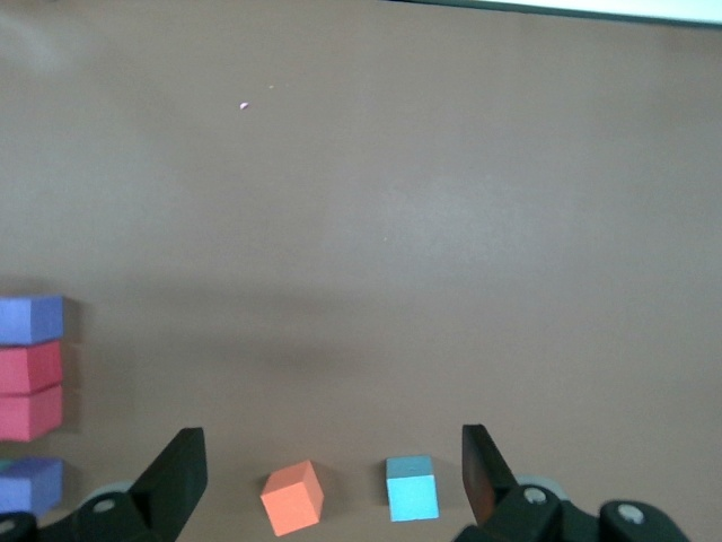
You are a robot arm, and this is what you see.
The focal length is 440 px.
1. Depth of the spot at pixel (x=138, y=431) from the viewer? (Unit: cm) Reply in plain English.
The distance from the camera to the spot at pixel (x=138, y=431) is 63.3 centimetres.
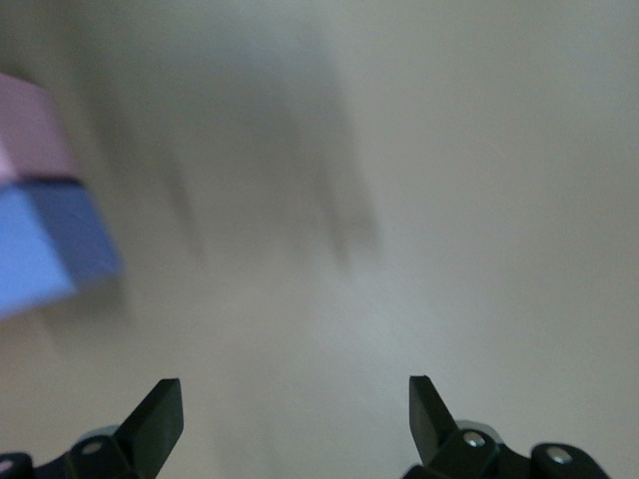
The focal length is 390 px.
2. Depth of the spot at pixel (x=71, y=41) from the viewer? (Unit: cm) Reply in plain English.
The distance from the camera to the spot at pixel (x=71, y=41) is 24.3 centimetres.
